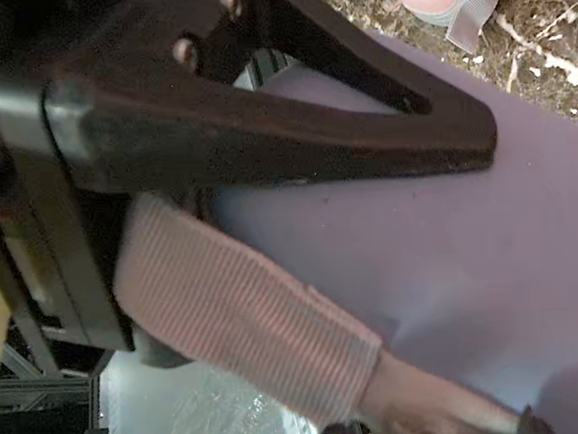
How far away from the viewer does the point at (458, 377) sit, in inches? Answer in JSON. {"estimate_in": 3.9}
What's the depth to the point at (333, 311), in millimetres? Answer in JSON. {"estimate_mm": 105}
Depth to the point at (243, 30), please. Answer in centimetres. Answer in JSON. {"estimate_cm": 13.0}
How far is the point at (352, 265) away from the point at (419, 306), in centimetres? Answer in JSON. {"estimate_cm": 1.4}
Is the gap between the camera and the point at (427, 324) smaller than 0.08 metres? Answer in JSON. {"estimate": false}
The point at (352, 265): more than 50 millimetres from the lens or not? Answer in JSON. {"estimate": true}
